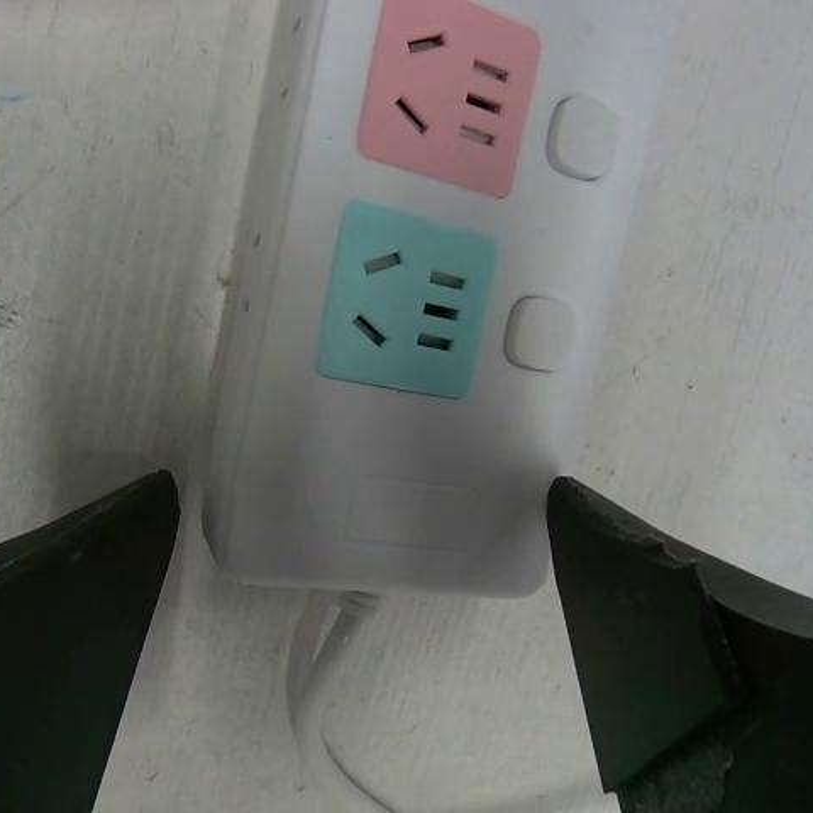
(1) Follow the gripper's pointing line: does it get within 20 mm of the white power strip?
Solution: No.
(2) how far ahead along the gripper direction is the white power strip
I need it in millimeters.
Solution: 15 mm.
